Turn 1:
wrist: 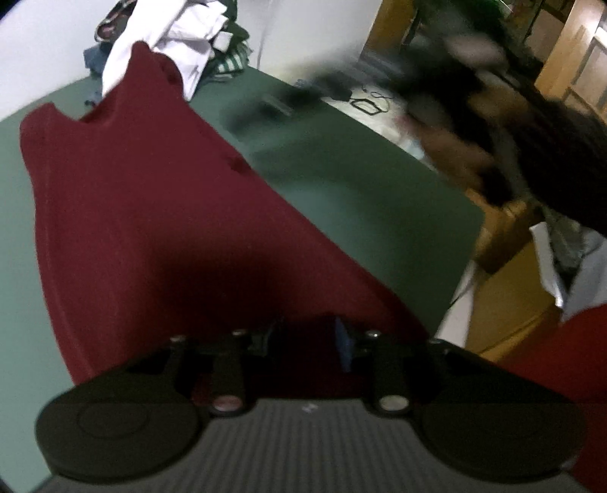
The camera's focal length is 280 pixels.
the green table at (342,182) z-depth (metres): 0.260
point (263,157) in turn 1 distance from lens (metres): 0.256
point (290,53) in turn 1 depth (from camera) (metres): 0.859
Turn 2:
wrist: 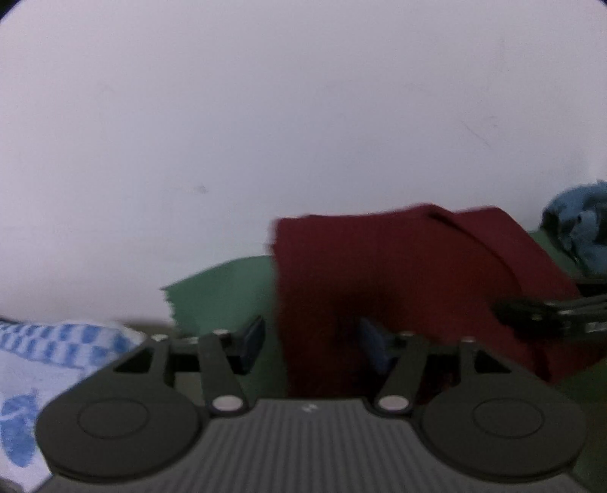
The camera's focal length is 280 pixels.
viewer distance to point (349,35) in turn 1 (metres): 1.011
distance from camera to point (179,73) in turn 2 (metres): 0.155
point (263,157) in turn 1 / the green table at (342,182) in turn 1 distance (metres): 0.079
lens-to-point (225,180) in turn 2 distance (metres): 0.221
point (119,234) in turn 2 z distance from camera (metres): 0.224
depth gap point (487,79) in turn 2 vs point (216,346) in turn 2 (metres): 0.110
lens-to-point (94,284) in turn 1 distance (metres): 0.130
